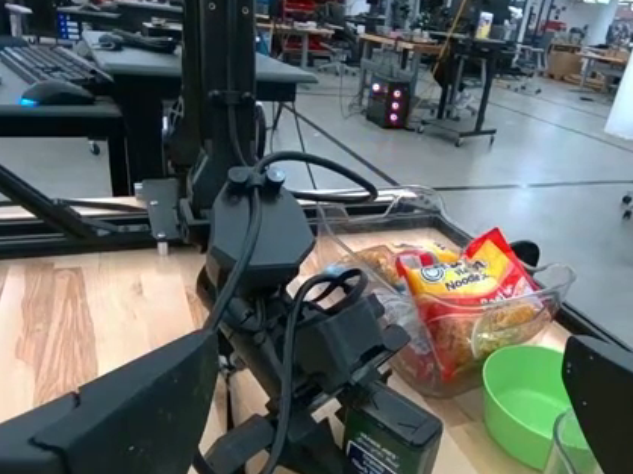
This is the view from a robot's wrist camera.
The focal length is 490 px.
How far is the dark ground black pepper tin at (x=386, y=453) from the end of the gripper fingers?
22.1 cm
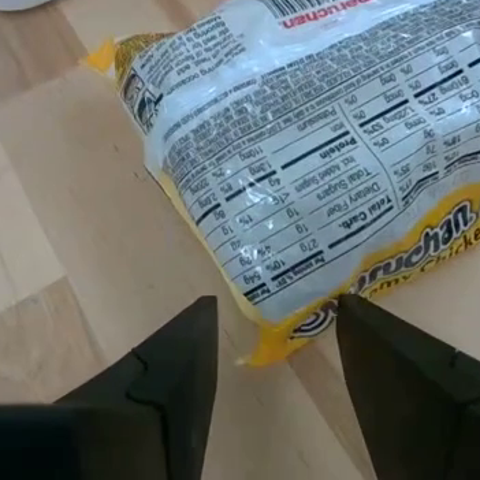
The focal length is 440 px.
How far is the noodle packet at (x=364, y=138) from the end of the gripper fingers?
4.7 cm
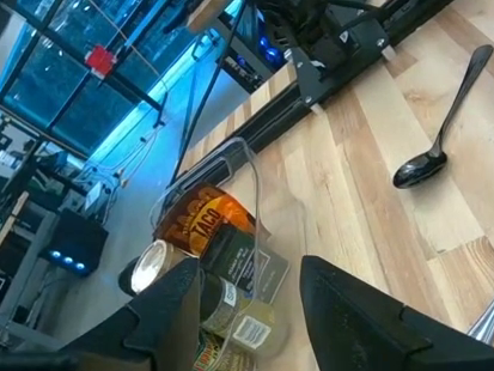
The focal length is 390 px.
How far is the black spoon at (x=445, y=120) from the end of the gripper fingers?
32.9 cm
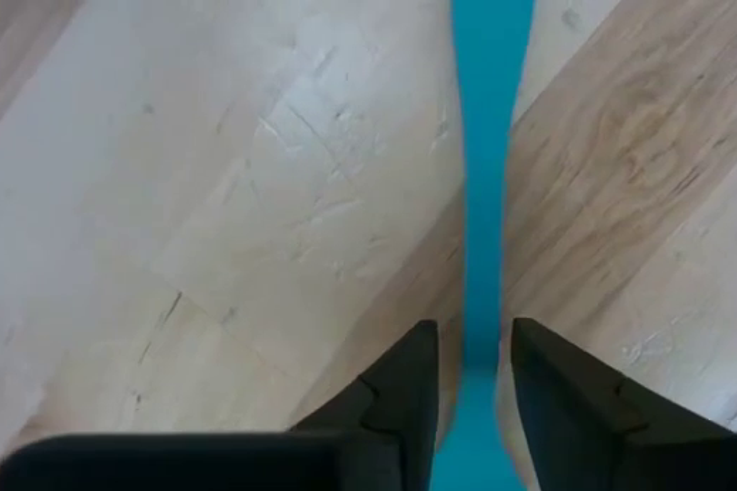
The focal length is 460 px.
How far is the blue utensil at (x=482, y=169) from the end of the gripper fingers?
4.1 cm
